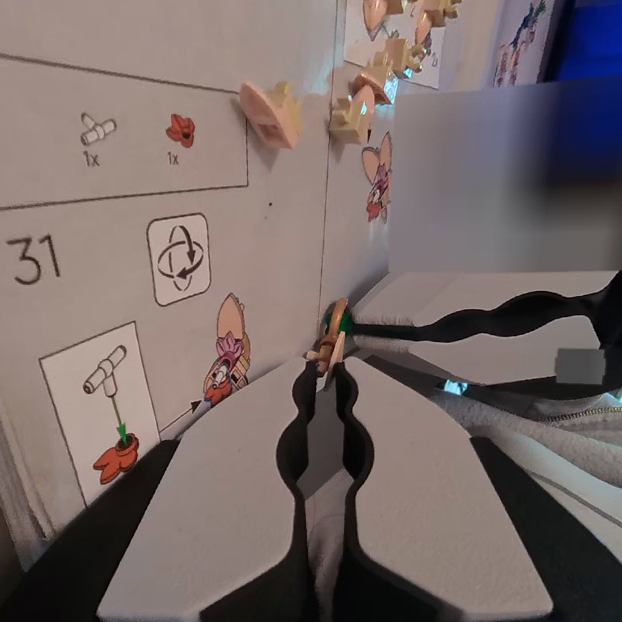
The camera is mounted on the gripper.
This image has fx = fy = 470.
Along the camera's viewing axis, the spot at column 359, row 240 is 16.4 cm out.
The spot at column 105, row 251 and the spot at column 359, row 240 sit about 9.8 cm from each other.
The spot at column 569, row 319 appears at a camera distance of 15.6 cm.
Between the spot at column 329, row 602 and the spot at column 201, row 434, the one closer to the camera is the spot at column 201, row 434.
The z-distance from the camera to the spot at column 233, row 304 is 11.2 cm.
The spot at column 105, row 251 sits 8.1 cm from the camera.
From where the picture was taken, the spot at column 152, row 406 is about 9.5 cm away.
